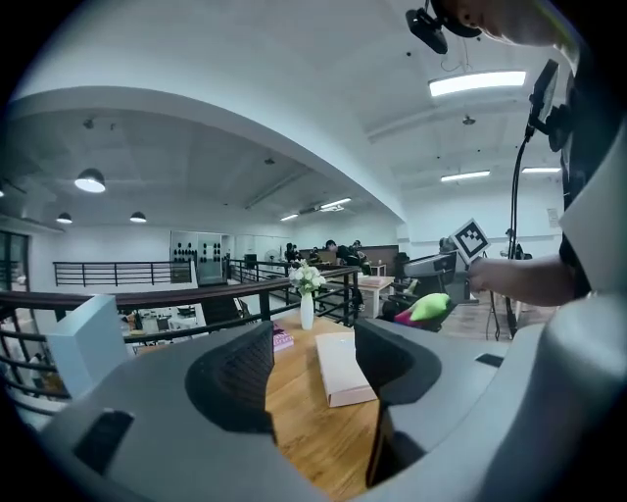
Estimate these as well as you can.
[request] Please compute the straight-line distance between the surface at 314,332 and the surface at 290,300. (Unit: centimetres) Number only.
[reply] 230.5
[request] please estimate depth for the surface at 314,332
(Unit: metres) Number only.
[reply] 0.724
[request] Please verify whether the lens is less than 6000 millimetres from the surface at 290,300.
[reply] Yep
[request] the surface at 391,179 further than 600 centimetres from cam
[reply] Nope
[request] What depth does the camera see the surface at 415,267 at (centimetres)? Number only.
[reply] 24.4
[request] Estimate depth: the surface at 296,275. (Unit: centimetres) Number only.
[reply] 70.2
